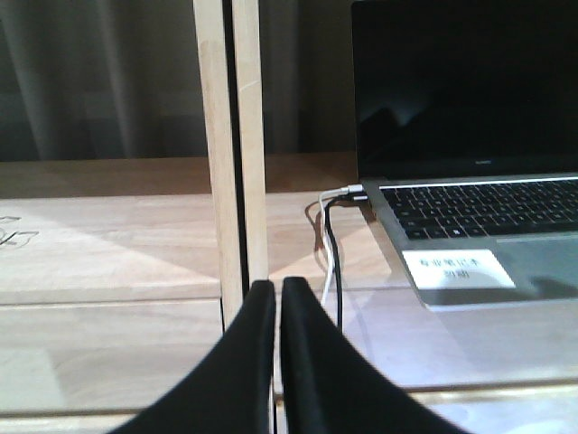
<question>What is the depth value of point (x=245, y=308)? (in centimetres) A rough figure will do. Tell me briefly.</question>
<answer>The z-distance from the camera to point (x=245, y=308) is 10 cm.</answer>
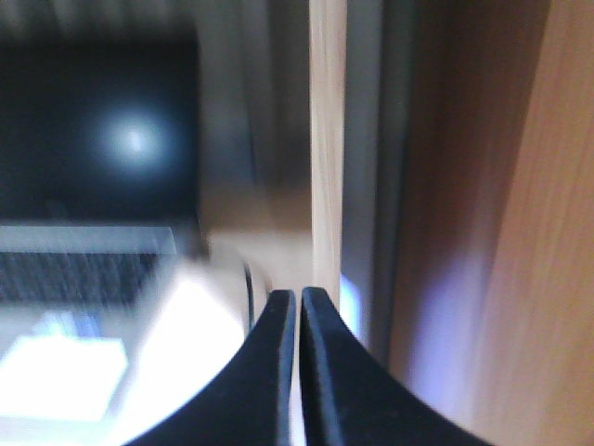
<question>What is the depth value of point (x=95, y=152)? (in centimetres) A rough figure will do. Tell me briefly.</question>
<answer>The z-distance from the camera to point (x=95, y=152) is 50 cm.</answer>
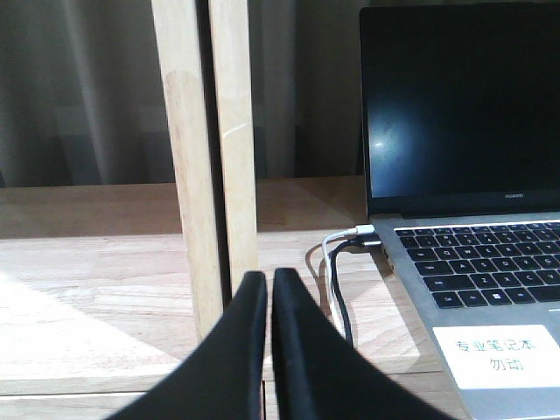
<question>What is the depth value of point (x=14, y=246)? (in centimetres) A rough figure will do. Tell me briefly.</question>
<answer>The z-distance from the camera to point (x=14, y=246) is 44 cm.</answer>
